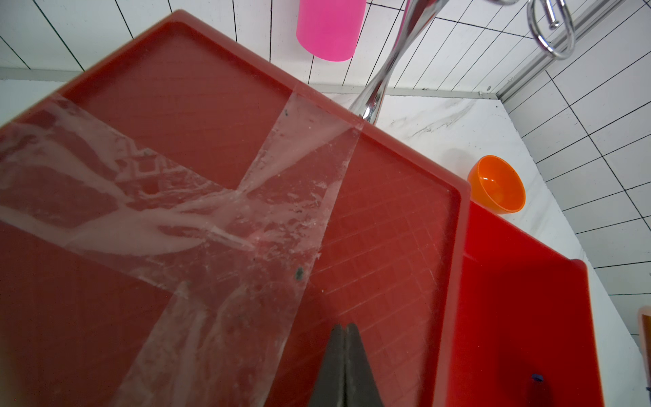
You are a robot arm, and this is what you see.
In three-dimensional space, how far apart are the orange bowl at x=496, y=185 and the spot at x=378, y=380 (mm)? Roughly is fine. Format: JSON
=> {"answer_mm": 510}
I need the depth offset of the spot at x=567, y=385 relative to the spot at x=196, y=236, please. Answer in mm. Roughly is fine. Format: JSON
=> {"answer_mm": 50}
Nearer to camera: the orange bowl at x=496, y=185, or the spot at x=177, y=126? Format: JSON
=> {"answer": "spot at x=177, y=126"}
Tell me: the spot at x=213, y=38 or the spot at x=195, y=236, which is nearer the camera? Format: JSON
=> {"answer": "spot at x=195, y=236"}
What is the distance between the spot at x=567, y=385 and the spot at x=159, y=323, measured point to point (mm)? Roughly is fine. Format: JSON
=> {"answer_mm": 230}
